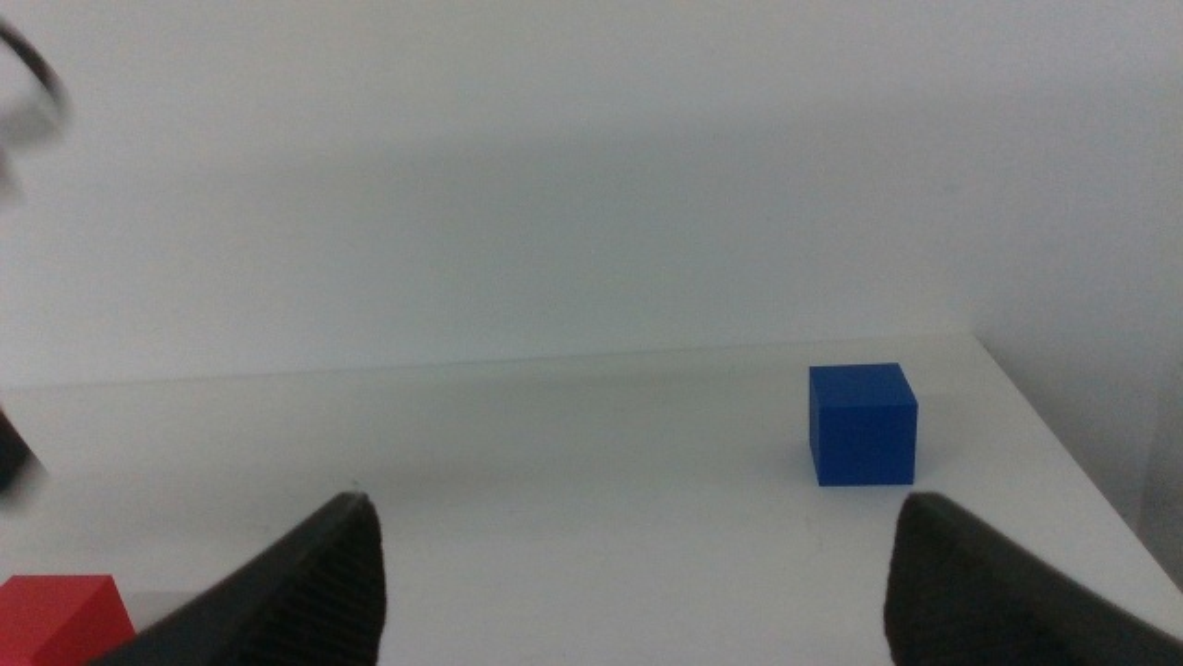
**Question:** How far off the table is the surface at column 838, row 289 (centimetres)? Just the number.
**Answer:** 4.2

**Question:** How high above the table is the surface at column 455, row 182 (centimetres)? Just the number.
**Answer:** 14.3

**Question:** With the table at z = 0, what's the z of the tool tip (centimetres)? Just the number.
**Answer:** 19.7

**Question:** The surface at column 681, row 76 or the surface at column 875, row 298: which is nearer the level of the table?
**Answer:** surface at column 875, row 298

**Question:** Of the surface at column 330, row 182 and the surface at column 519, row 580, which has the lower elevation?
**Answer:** surface at column 519, row 580

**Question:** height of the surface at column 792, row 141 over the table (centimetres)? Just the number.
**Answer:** 15.5

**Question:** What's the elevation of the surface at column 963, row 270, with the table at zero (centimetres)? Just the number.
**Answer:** 5.2

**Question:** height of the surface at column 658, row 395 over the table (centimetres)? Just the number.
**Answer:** 0.0

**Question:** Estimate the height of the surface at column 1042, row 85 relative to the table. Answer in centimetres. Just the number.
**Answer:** 18.0

